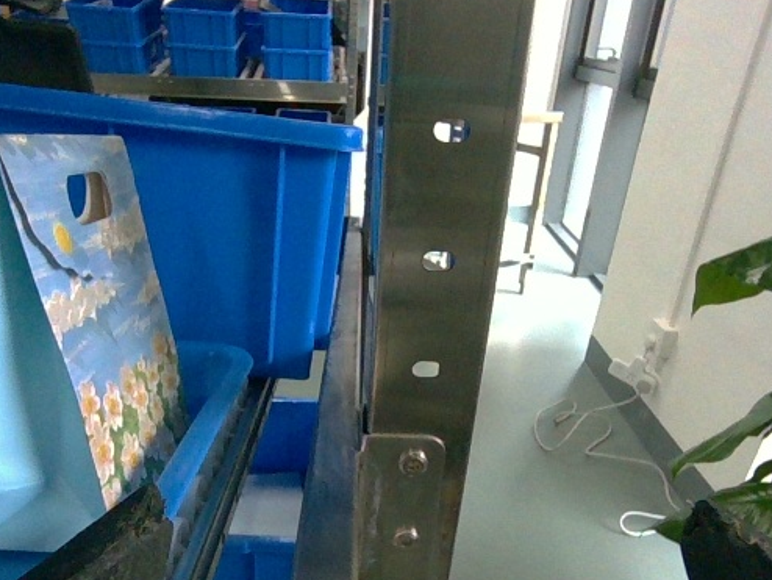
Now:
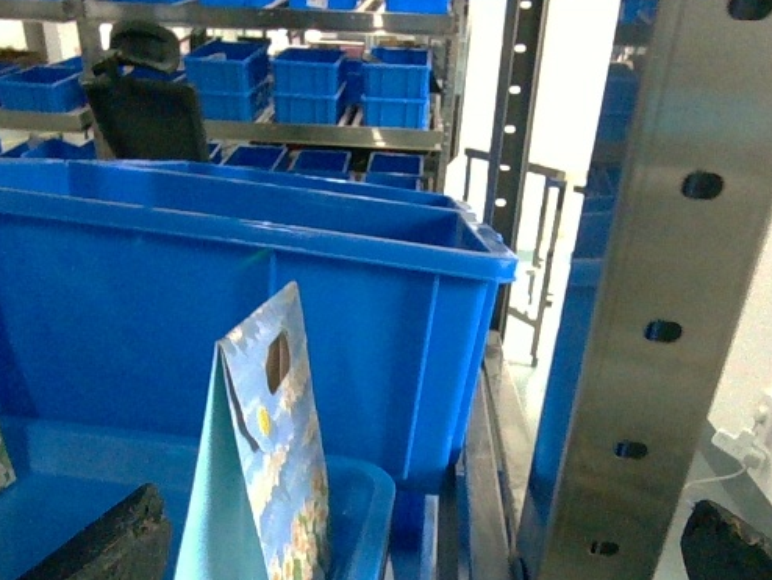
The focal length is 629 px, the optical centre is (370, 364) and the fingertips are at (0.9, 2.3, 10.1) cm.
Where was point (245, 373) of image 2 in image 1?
[31, 179]
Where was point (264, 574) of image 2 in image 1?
[73, 393]
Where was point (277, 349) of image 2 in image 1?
[88, 185]
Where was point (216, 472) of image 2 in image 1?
[10, 287]
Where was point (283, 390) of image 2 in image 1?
[99, 228]
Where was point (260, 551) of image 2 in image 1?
[64, 367]
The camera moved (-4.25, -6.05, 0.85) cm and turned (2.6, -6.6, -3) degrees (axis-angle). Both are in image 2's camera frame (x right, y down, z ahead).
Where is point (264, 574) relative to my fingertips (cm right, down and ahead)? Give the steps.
In image 1: (73, 393)
Lens distortion: small
Corrected for the turn = (73, 393) rotated by (-2.6, 6.6, 3) degrees = (155, 407)
Parallax in y = 407 − 574 = -167 px
Pixels from centre = 407 − 364 = 43 px
Depth = (focal length × move down − pixels from centre × move ahead) / parallax = (629 × (-6.05) − 43 × 0.85) / (-167) = (-3805.45 − 36.55) / (-167) = -3842 / (-167) = 23.0 cm
Right of the camera = (x − centre x) × depth / focal length = (264 − 370) × 23.0 / 629 = -3.9 cm
Down from the camera = (y − centre y) × depth / focal length = (574 − 364) × 23.0 / 629 = 7.7 cm
From the fingertips = (right, down, depth) − fingertips = (-3.9, 7.7, 23.0) − (0.9, 2.3, 10.1) = (-4.8, 5.4, 12.9) cm
Would closing now pinch that exact spot? no
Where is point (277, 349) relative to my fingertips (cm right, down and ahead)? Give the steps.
In image 1: (88, 185)
Lens distortion: small
Corrected for the turn = (88, 185) rotated by (-2.6, 6.6, 3) degrees = (182, 210)
Parallax in y = 210 − 349 = -139 px
Pixels from centre = 210 − 364 = -154 px
Depth = (focal length × move down − pixels from centre × move ahead) / parallax = (629 × (-6.05) − (-154) × 0.85) / (-139) = (-3805.45 − (-130.9)) / (-139) = -3674.55 / (-139) = 26.4 cm
Right of the camera = (x − centre x) × depth / focal length = (277 − 370) × 26.4 / 629 = -3.9 cm
Down from the camera = (y − centre y) × depth / focal length = (349 − 364) × 26.4 / 629 = -0.6 cm
From the fingertips = (right, down, depth) − fingertips = (-3.9, -0.6, 26.4) − (0.9, 2.3, 10.1) = (-4.8, -2.9, 16.3) cm
Would closing now pinch that exact spot? no
